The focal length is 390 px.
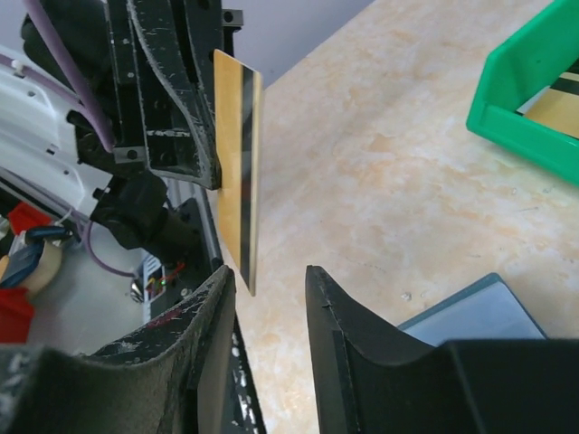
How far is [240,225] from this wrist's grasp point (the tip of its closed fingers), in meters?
0.023

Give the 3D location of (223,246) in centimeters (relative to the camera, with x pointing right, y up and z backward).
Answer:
(-8.9, -3.9, -52.0)

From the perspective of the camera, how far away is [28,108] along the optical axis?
334mm

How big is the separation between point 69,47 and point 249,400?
0.325 meters

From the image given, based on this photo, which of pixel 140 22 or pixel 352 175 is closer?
pixel 140 22

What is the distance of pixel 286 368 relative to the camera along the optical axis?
36.2 cm

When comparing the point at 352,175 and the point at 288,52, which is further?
the point at 288,52

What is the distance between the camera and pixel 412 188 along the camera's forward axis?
40.1 cm

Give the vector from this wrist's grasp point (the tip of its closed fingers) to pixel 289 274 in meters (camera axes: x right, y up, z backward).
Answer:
(0.006, -0.041, -0.279)

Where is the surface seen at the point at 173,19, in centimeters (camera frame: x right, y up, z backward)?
(-6.2, 10.6, -20.7)

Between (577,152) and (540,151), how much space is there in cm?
2.9

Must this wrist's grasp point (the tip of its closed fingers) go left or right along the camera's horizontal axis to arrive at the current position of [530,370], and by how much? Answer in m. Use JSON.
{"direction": "right", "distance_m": 0.027}

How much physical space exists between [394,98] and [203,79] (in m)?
0.358

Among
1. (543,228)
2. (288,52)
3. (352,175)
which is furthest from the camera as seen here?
(288,52)

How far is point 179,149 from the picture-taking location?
0.718ft

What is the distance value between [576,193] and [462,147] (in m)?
0.114

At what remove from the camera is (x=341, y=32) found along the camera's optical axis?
27.10 inches

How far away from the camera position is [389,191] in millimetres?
415

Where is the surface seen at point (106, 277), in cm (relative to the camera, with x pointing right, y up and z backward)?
(-30.3, -9.9, -63.7)

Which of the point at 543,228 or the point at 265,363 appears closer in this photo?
the point at 543,228

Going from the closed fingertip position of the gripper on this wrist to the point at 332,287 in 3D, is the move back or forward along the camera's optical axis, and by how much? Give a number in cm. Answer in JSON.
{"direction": "back", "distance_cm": 3.4}

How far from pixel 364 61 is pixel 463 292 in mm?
413

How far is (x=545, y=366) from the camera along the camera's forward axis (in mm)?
33

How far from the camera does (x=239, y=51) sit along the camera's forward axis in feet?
2.340

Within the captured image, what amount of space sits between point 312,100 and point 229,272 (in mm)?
515

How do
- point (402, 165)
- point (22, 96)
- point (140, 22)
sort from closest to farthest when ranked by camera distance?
1. point (140, 22)
2. point (22, 96)
3. point (402, 165)

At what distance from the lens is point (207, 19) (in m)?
0.213
